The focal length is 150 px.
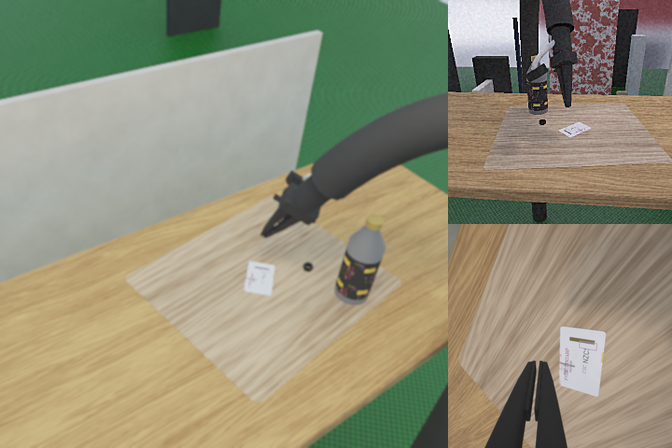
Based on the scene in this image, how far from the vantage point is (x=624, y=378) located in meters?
0.172

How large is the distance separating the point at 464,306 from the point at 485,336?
6.6 centimetres

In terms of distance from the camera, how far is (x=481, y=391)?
30.4cm

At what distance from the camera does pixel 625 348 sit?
6.39 inches

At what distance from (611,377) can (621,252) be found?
13.1cm

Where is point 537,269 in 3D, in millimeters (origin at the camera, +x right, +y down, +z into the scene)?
(-27, -79, 177)

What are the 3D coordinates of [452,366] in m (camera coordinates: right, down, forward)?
(-0.245, 0.070, 0.325)

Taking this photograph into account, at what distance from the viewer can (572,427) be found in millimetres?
225

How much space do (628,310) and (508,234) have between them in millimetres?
166

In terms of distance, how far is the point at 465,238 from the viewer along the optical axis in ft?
0.684

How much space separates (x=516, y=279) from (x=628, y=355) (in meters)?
0.163

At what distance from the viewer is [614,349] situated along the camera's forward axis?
6.58 inches

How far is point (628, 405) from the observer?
0.588 ft

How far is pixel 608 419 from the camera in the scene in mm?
196

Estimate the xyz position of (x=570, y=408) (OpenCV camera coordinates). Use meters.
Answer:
(0.015, 0.104, 0.216)

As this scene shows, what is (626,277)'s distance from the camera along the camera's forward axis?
144 millimetres
